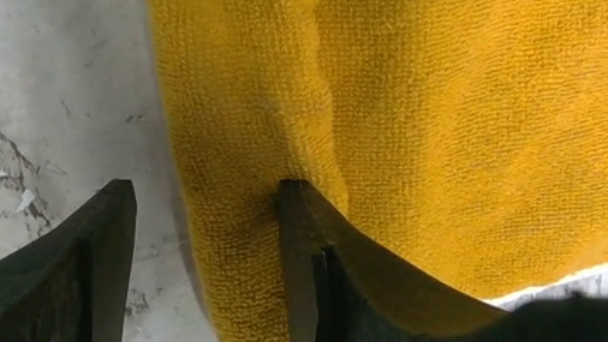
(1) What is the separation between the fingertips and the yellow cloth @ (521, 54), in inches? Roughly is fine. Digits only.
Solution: 3
